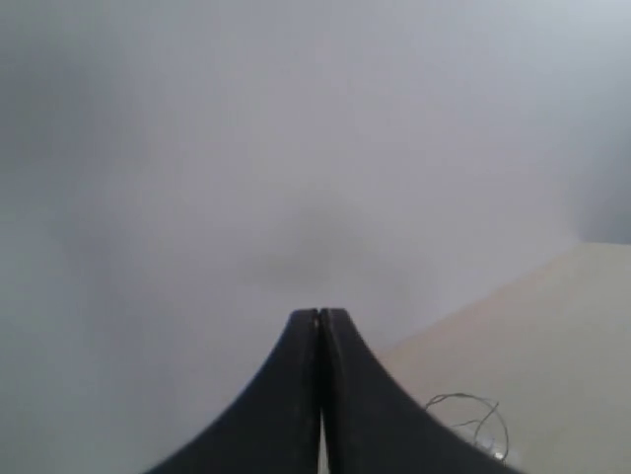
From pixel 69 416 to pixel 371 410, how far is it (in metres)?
0.700

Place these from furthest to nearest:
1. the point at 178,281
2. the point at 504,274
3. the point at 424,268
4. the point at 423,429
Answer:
the point at 504,274, the point at 424,268, the point at 178,281, the point at 423,429

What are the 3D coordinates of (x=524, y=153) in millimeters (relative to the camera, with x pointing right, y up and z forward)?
(445, 130, 1036)

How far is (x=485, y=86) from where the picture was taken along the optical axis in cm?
98.1

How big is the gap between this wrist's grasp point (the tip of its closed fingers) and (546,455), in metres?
0.547

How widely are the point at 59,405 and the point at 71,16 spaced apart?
1.646 feet

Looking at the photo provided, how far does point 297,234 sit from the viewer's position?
2.608ft

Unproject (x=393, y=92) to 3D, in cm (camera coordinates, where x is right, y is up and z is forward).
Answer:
(14.4, 22.1, 87.6)

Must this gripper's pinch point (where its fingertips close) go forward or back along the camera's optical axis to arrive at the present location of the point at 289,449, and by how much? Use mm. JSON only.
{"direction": "back", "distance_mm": 57}

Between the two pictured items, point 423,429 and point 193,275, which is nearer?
point 423,429

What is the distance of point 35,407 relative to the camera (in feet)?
2.056

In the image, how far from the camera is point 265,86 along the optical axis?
757mm

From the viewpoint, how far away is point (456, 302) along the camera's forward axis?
96.0 cm

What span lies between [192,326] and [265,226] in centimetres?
18.4

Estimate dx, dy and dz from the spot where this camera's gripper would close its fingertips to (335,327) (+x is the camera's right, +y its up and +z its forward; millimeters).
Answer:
(3, 8, -15)

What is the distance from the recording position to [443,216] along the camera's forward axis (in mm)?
939

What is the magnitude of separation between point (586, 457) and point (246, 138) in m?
0.588

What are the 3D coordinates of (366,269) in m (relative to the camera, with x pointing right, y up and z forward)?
(0.093, -0.096, 0.859)

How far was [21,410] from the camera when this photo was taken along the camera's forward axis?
0.619 m

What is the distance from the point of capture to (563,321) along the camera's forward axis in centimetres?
80.9

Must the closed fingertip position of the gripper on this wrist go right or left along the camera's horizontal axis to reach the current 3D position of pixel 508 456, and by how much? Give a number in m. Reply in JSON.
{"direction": "right", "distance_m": 0.219}

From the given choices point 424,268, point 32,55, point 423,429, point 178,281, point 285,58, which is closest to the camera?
point 423,429

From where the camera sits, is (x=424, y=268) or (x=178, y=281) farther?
(x=424, y=268)

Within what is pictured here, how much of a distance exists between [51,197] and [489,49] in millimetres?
834

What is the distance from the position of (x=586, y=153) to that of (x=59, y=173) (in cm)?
107.9

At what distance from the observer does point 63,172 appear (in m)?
0.633

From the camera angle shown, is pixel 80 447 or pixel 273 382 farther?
pixel 80 447
